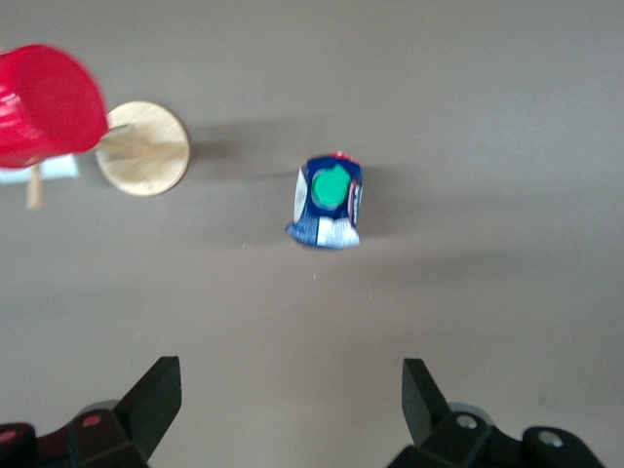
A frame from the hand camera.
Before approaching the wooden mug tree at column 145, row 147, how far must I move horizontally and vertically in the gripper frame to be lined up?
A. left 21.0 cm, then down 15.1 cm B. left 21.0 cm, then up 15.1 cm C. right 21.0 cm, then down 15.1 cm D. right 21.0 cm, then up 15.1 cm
B.

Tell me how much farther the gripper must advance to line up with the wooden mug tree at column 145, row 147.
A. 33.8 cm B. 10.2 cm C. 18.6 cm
A.

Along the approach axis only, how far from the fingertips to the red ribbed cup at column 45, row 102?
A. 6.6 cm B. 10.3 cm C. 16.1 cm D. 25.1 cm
A.

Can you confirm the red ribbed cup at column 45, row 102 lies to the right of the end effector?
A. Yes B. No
B.

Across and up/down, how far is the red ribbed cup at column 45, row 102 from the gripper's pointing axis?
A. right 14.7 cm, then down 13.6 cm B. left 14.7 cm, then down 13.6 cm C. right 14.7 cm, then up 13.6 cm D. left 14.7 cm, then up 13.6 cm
D.

